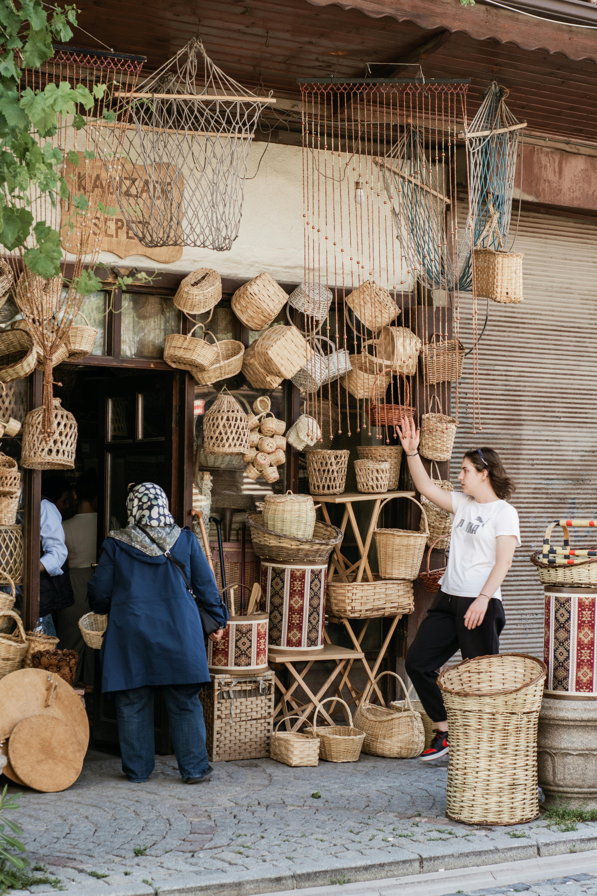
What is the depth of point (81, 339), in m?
6.113
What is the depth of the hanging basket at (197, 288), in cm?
653.5
